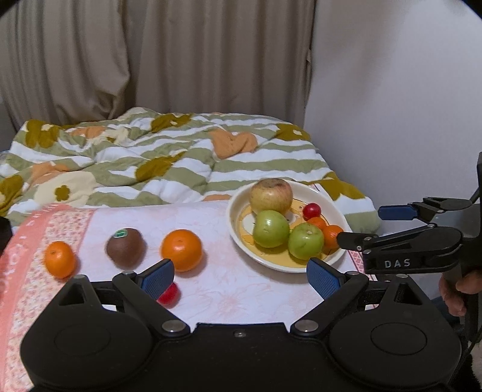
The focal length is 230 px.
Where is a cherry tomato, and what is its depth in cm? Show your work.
Pixel: (312, 210)
Edges: (302, 214), (320, 207)
Size in pixels = √((320 - 302)² + (214 - 207)²) = 19 px
Physical size ≈ 3.3 cm
Depth = focal length × physical size / size in pixels = 230 × 3.3 / 19 = 39.9 cm
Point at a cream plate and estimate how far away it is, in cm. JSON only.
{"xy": [305, 194], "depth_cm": 41.6}
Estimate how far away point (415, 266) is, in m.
0.128
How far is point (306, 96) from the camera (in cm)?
124.8
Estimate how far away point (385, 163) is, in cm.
73.5
